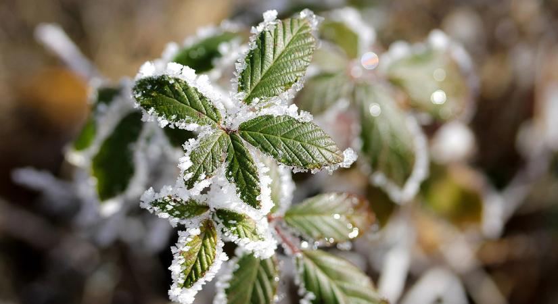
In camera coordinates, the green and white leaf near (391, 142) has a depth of 32.9 cm.
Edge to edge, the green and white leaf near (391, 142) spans 2.7 cm.
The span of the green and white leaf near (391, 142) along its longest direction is 5.2 cm.
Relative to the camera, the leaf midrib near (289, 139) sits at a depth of 24.2 cm.
